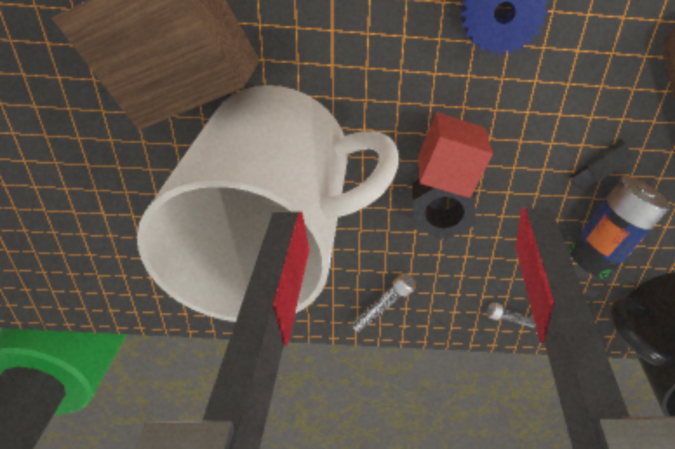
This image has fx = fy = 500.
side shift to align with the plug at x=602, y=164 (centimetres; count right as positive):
12
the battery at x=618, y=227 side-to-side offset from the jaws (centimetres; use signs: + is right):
13
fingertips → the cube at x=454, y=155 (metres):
0.11
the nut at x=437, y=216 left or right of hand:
right
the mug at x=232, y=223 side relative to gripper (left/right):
left
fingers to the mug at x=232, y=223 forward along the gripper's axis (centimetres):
10
